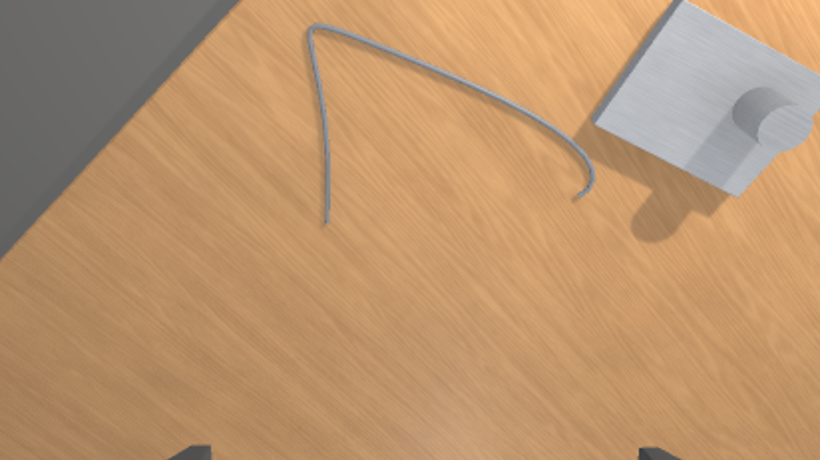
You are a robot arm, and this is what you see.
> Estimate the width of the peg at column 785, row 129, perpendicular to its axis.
Approx. 0.029 meters
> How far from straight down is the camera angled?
Approx. 30 deg
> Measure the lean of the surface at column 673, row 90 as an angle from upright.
Approx. 90 deg
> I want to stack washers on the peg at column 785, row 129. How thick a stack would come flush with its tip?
Approx. 0.037 meters
